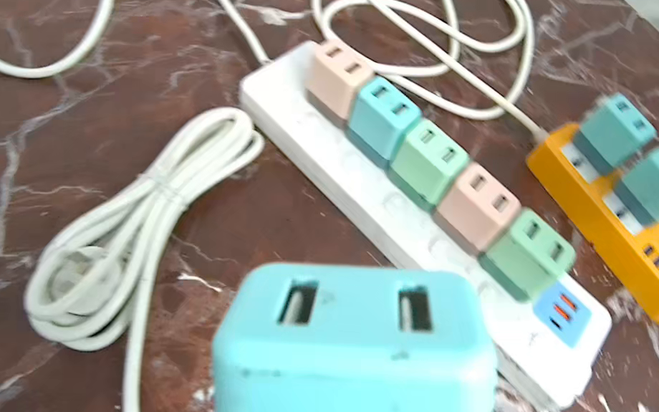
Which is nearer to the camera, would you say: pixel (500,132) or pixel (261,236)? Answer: That's pixel (261,236).
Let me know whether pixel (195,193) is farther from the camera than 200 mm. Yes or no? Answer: yes
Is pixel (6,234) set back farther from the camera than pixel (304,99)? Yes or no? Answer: no
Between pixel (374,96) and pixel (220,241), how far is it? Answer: roughly 137 mm
